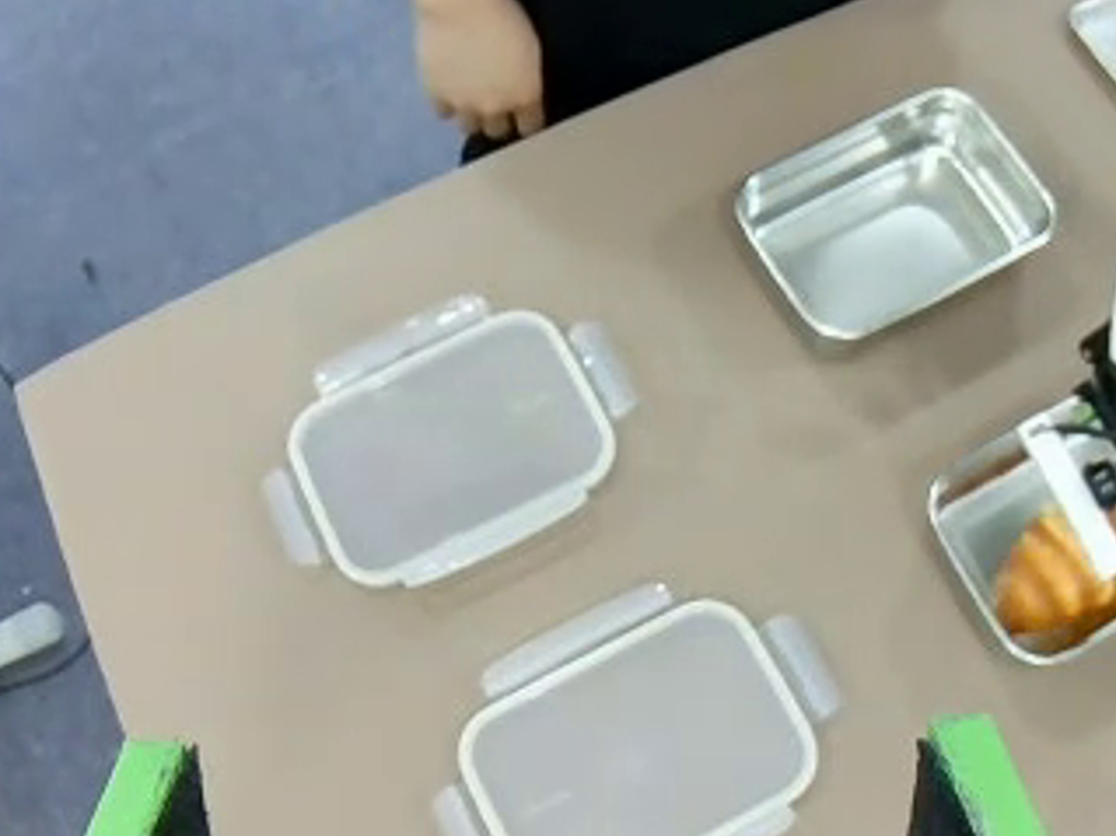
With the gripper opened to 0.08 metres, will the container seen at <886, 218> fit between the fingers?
Nope.
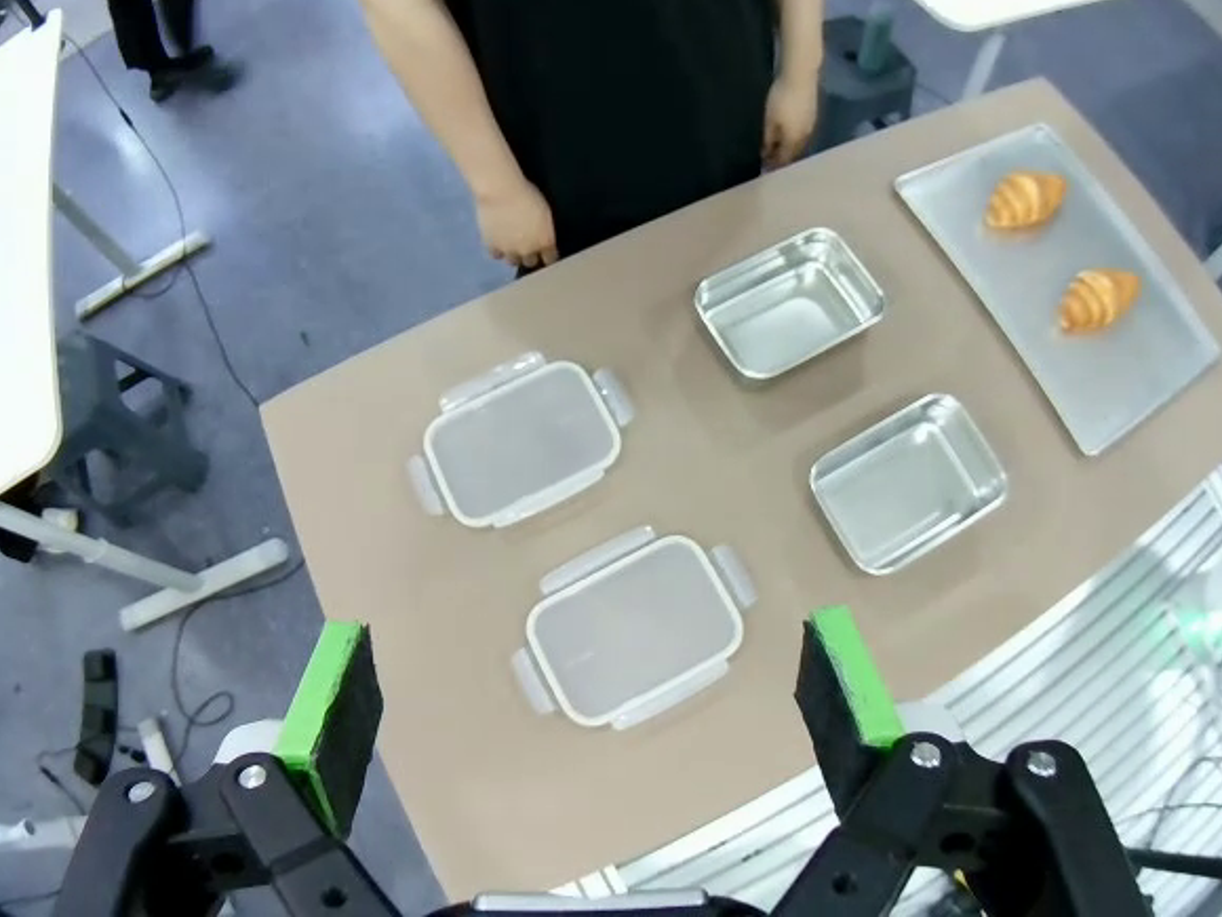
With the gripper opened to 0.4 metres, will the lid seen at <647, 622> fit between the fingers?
Yep.
